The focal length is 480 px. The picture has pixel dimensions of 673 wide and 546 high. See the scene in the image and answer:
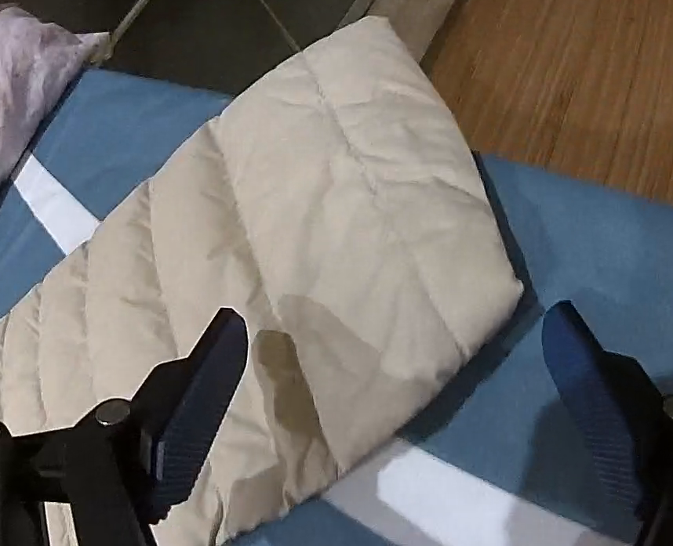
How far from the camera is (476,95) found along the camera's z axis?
103.0 cm

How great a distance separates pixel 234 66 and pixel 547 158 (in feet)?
2.480

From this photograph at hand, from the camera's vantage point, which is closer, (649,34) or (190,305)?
(190,305)

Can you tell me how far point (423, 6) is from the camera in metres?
1.202

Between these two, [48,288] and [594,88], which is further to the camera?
[594,88]

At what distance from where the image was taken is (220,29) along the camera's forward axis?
100.2 cm

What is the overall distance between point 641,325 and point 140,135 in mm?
281

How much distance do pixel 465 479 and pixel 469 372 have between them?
1.32 inches

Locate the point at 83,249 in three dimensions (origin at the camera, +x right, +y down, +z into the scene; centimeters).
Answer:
(-13.9, -0.7, 24.1)

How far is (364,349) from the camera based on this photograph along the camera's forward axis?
0.493ft

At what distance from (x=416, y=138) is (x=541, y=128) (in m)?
0.899

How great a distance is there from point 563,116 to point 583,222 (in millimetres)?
920

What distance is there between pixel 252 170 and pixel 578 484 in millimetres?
168

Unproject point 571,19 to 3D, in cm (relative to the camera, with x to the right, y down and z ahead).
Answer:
(57.4, -61.1, 96.7)

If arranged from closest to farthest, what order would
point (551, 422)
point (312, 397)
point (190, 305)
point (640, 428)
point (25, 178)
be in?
1. point (640, 428)
2. point (551, 422)
3. point (312, 397)
4. point (190, 305)
5. point (25, 178)

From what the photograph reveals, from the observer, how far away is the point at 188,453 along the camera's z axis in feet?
0.291

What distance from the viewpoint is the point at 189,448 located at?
0.089 meters

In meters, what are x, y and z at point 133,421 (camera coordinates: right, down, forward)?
(-0.037, 0.028, 0.081)

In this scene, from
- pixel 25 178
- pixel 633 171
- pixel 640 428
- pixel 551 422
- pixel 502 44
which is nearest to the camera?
pixel 640 428

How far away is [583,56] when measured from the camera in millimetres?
924

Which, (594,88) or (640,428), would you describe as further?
(594,88)

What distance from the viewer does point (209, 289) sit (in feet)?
0.611

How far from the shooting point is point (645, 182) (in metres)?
0.779
